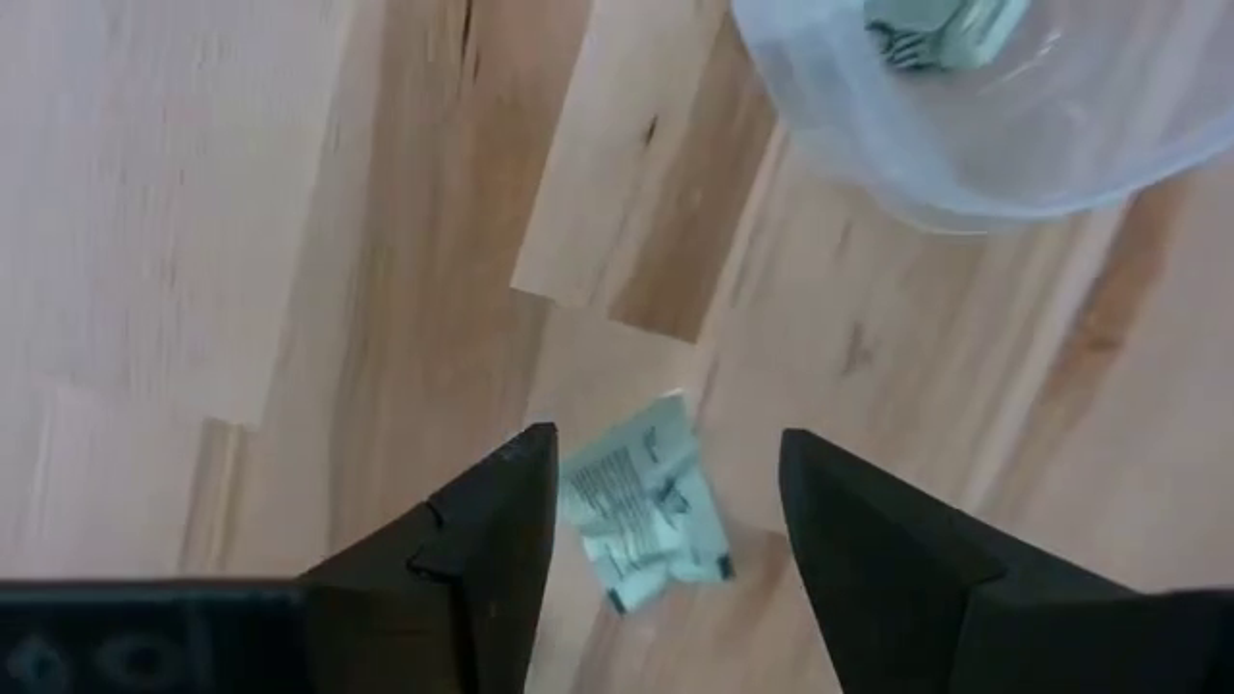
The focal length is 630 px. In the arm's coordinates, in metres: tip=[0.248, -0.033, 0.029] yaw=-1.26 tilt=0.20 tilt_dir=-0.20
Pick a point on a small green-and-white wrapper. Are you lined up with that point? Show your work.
Small green-and-white wrapper: pixel (637, 502)
Spot straight below the gripper: (646, 400)
Gap right in the picture ≈ -0.002 m
Gap up in the picture ≈ -0.027 m
Picture right, in the arm's axes = (cos(yaw), sin(yaw)) = (cos(-1.26), sin(-1.26)) = (0.306, -0.952)
Picture up, in the arm's axes = (-sin(yaw), cos(yaw)) = (0.952, 0.306)
Move = gap right × picture right + gap up × picture up = -0.002 × (0.306, -0.952) + (-0.027) × (0.952, 0.306) = (-0.026, -0.006) m
Goal = tip + move = (0.248, -0.033) + (-0.026, -0.006) = (0.222, -0.039) m
Length of the move = √((-0.026)² + (-0.006)²) = 0.027 m
Lined up (within 0.02 m)? 0.027 ≥ 0.02, so no
